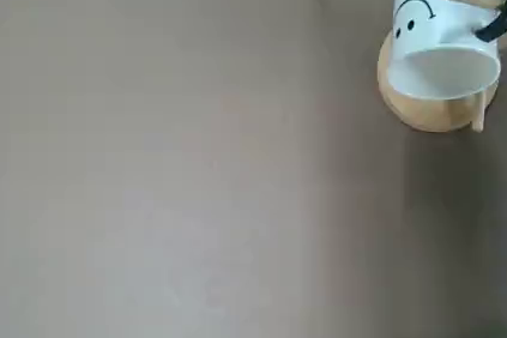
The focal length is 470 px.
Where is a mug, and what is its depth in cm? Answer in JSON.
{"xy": [444, 59], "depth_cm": 38.8}
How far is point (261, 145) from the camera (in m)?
0.591
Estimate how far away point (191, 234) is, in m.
0.604
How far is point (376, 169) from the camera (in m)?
0.594
